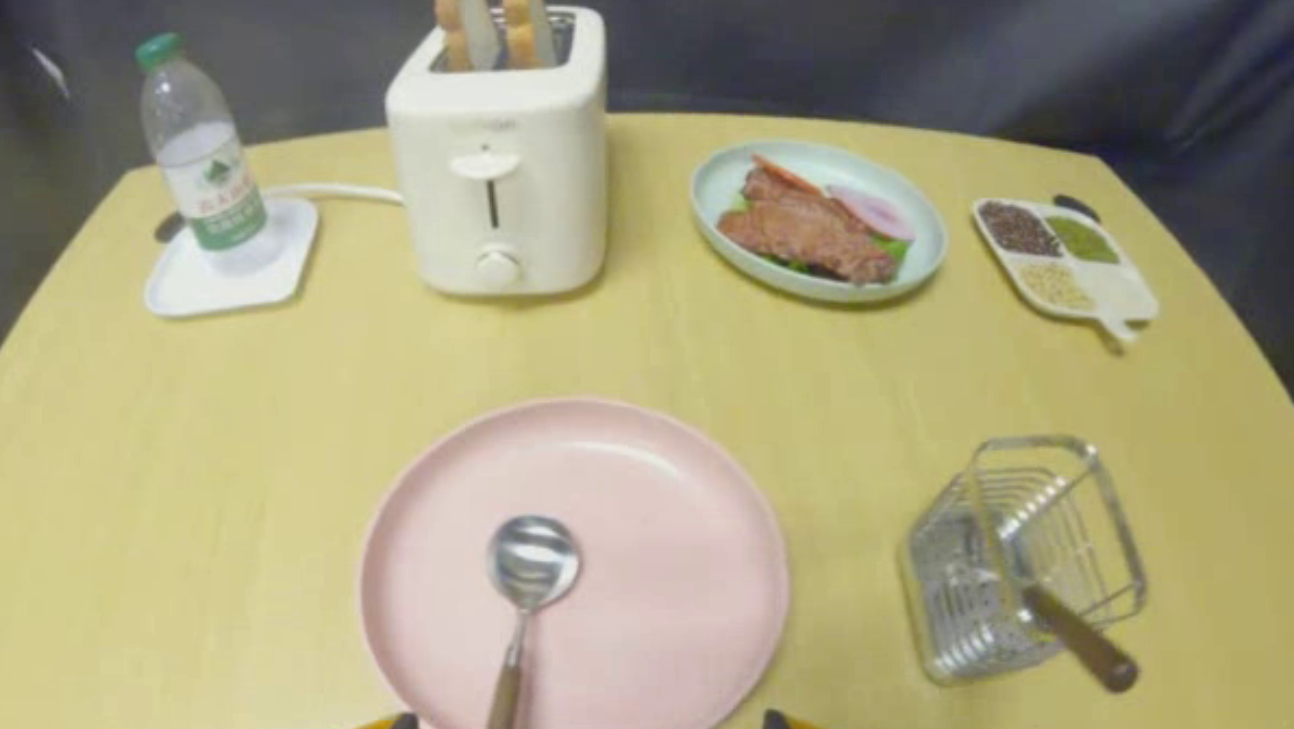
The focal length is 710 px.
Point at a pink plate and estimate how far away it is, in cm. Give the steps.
Pixel: (657, 638)
Endpoints: (359, 585), (788, 585)
Span in pixels = 788 - 359 = 429 px
Real span ~ 21.5 cm
Depth = focal length * real span / span in pixels = 710 * 21.5 / 429 = 35.6 cm
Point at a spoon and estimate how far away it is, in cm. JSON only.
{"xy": [531, 547], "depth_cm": 35.8}
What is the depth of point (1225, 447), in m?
0.427
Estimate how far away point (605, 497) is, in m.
0.386
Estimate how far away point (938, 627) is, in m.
0.323
